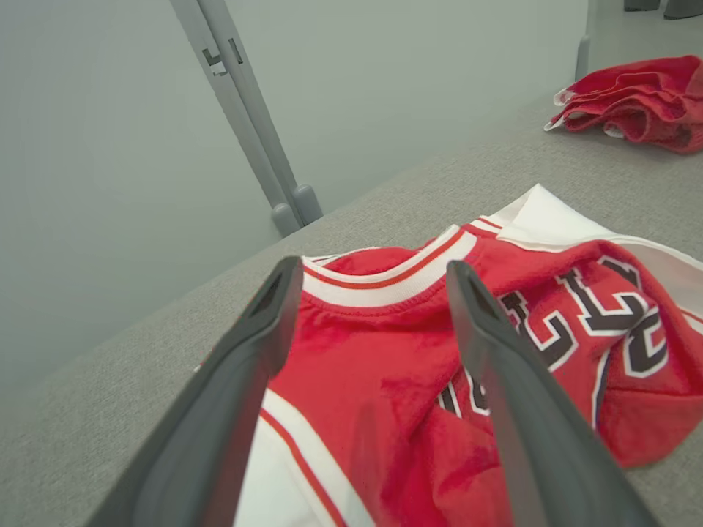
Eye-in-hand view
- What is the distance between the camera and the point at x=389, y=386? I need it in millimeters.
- About 160 millimeters
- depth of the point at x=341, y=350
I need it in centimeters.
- About 18.4 centimeters
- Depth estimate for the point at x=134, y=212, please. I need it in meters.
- About 0.509 meters
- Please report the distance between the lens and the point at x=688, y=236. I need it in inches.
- About 8.7 inches
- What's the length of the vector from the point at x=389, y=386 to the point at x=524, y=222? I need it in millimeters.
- About 141 millimeters
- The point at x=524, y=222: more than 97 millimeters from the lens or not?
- Yep
